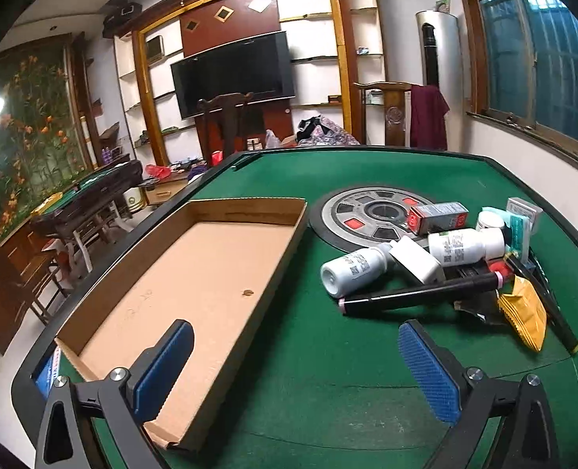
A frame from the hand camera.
Let me know the depth of the cardboard tray seen at [187, 301]. Give it in metres. Tell me briefly. -> Roughly 0.23 m from the viewpoint.
How much distance separates the camera from the spot at [112, 155]? Give it in metres. Tell me briefly. -> Maybe 2.53 m.
Can you tell how far the spot at [130, 139] is from the camera? Give it in metres. Tell me briefly. -> About 2.42 m.
If I'm looking through this camera, how far away is the spot at [452, 110]? Give it in metres. Tell me briefly. -> 1.45 m or so.
What's the camera depth reading for the spot at [203, 381]? Give it in metres. Tell me briefly. -> Somewhere near 0.15 m.
